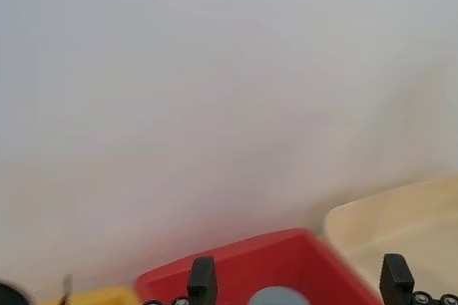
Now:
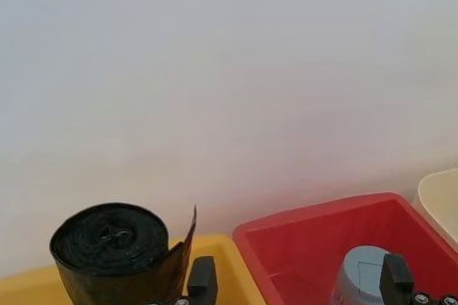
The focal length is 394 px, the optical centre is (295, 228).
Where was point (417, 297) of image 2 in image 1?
on the gripper
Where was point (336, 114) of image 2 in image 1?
[237, 157]
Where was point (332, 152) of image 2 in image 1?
[237, 194]
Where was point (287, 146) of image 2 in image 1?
[188, 190]
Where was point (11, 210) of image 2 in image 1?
out of view
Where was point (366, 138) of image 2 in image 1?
[270, 177]
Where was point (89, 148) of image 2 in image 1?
out of view
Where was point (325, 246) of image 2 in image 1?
[236, 286]
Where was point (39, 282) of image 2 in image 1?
out of view
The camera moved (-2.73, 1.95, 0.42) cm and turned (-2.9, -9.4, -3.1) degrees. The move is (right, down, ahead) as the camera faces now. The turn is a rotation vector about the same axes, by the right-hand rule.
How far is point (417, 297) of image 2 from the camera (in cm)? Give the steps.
Same point in image 1: it moves with the camera, so can't triangulate
Estimated depth ~ 15.3 cm
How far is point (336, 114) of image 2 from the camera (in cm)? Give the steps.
Same point in image 1: (237, 157)
Lens distortion: small
Without the rotation = (237, 157) rotated by (2.9, 9.4, 3.1) degrees = (306, 136)
Disparity in x = 306 - 336 = -30 px
Pixels from centre = 306 - 295 = 11 px
Depth = (focal length * move right - pixels from centre * move ahead) / disparity = (394 * (-2.73) - 11 * 0.42) / (-30) = (-1075.62 - 4.62) / (-30) = -1080.24 / (-30) = 36.0 cm
